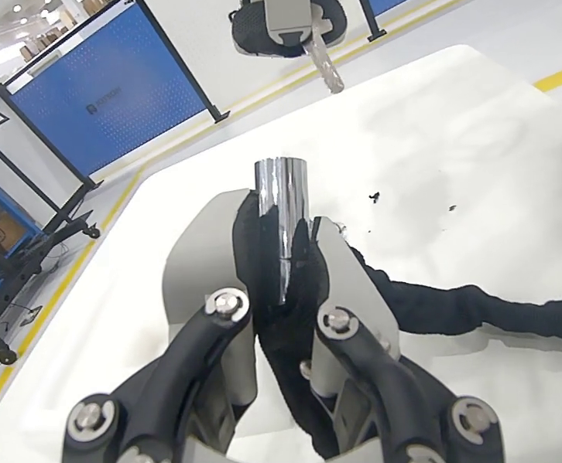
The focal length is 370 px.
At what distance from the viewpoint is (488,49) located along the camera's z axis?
1819 mm

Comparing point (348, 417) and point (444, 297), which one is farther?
point (444, 297)

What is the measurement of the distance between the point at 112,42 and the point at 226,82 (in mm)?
951

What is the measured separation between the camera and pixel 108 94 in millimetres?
3221

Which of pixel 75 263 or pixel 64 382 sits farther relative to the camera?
pixel 75 263

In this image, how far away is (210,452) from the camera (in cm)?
6.3

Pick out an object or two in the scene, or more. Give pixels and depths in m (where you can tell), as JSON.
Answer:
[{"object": "small metal key", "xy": [327, 66]}, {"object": "lock", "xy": [277, 230], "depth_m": 0.122}]

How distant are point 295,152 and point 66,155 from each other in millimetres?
3817

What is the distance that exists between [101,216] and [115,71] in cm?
124.1

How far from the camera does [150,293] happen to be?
337 millimetres

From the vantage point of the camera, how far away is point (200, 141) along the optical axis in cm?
315.0

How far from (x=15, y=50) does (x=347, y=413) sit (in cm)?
500.4

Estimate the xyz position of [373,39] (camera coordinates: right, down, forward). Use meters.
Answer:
(0.713, -1.480, 2.804)

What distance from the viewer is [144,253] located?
0.401 meters

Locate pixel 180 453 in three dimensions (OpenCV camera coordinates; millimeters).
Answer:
(-17, 38, 63)

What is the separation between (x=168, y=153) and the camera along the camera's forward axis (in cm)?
334.0

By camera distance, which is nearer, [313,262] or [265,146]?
[313,262]

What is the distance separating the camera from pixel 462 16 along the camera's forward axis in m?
2.291
